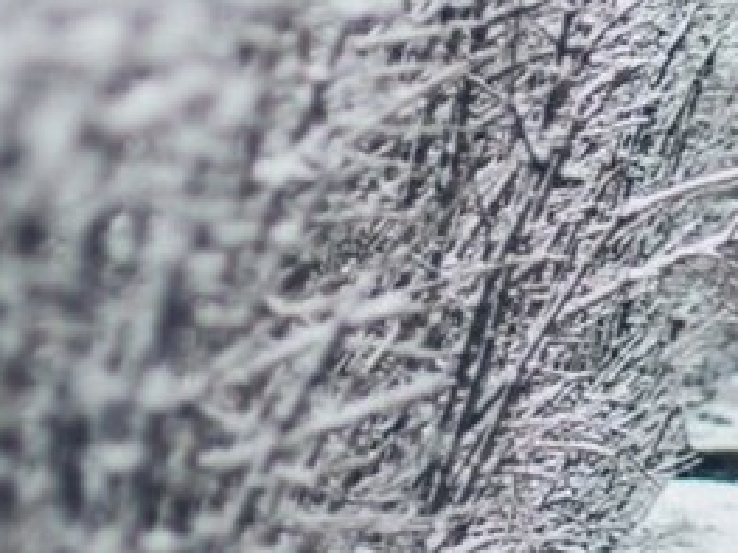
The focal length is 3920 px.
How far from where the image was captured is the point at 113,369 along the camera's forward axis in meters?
3.23

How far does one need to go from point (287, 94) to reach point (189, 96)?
0.71m

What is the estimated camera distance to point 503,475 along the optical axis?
573 cm

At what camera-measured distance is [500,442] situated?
5.82 meters

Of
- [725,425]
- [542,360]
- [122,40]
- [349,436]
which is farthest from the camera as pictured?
[725,425]

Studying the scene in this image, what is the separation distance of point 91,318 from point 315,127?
582 millimetres

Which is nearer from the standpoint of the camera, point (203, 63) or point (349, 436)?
point (203, 63)

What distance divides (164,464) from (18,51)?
2.78 ft

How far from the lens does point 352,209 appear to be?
4316mm

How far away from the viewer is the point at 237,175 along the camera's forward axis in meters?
3.35

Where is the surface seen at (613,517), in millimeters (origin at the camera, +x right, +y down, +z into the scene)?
(452, 447, 7266)

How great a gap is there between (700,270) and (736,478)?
2.30 m

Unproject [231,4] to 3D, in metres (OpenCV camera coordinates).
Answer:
(-0.11, -0.21, 3.06)

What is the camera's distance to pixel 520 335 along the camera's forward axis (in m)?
5.81

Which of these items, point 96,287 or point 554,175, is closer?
point 96,287

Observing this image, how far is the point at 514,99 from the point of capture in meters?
5.70

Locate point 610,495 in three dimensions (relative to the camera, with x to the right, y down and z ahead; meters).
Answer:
(0.44, 0.40, 7.20)

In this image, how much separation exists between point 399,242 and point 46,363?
2459 millimetres

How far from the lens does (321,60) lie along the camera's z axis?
3.72 metres

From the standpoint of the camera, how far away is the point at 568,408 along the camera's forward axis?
21.2 ft

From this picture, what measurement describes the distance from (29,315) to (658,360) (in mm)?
5243

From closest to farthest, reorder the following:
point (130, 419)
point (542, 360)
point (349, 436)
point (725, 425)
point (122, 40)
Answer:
point (122, 40) < point (130, 419) < point (349, 436) < point (542, 360) < point (725, 425)

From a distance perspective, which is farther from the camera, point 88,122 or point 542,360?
point 542,360
